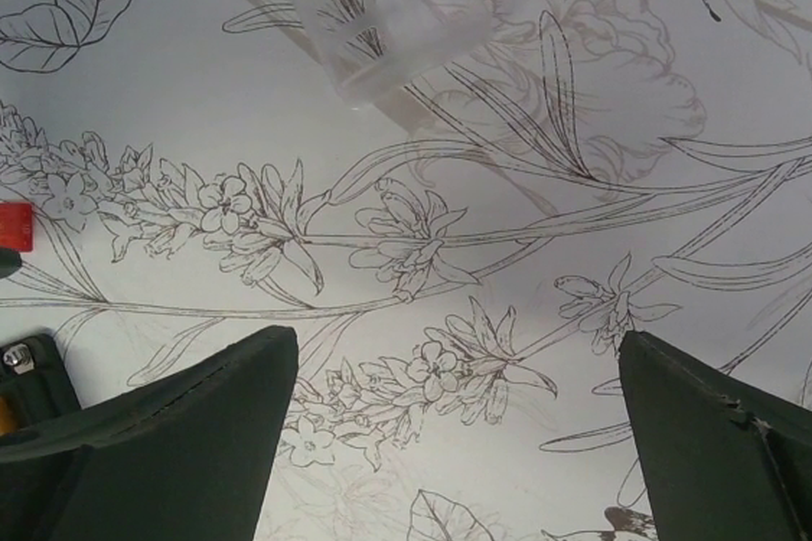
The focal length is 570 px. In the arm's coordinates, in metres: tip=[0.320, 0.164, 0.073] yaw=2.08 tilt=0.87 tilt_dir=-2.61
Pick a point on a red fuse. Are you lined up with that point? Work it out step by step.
Red fuse: at (15, 214)
Spot straight below the gripper: (456, 320)
Error right in the image ≈ -0.170 m
Error up in the image ≈ 0.041 m
Image right, in the arm's axes = (cos(yaw), sin(yaw)) = (cos(2.08), sin(2.08)) = (-0.487, 0.873)
Image up, in the arm's axes = (-sin(yaw), cos(yaw)) = (-0.873, -0.487)
Move = error right × image right + error up × image up = -0.170 × (-0.487, 0.873) + 0.041 × (-0.873, -0.487) = (0.047, -0.168) m
Goal = tip + move = (0.320, 0.164) + (0.047, -0.168) = (0.367, -0.004) m
Length of the move = √(0.047² + (-0.168)²) = 0.174 m
Lined up (within 0.02 m)? 0.174 ≥ 0.02, so no
